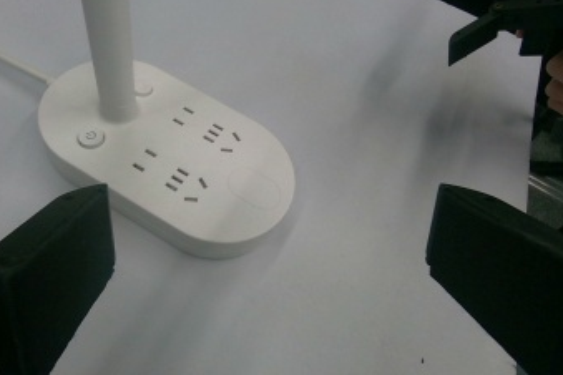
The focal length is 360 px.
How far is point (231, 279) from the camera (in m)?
0.230
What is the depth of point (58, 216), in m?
0.077
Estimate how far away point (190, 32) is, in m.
0.338
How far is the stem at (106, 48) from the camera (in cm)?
19.3
